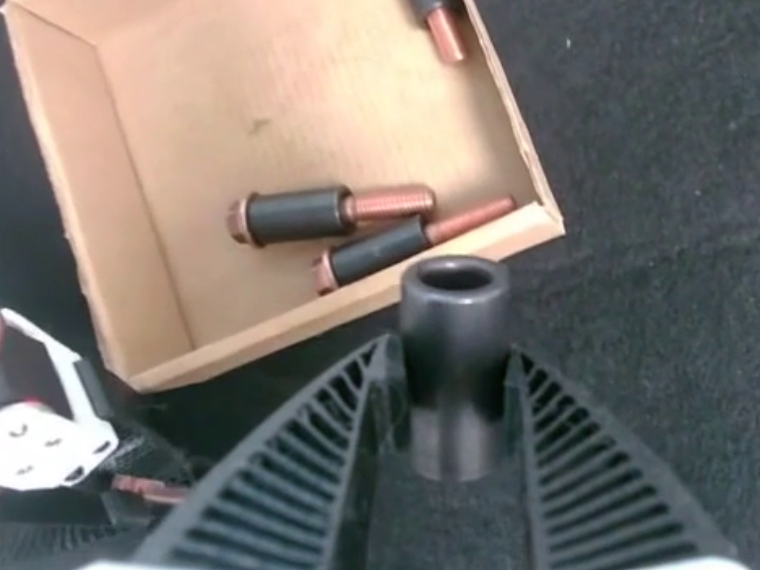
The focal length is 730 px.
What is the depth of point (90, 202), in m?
0.260
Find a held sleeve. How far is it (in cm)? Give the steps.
Location: (453, 413)
Opposite edges: (454, 255), (454, 479)
Size in pixels = 479 - 255 = 224 px
True size: about 4.0 cm
Depth = focal length * true size / size in pixels = 730 * 4.0 / 224 = 13.0 cm
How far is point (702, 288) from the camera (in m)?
0.237
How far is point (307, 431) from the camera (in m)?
0.106
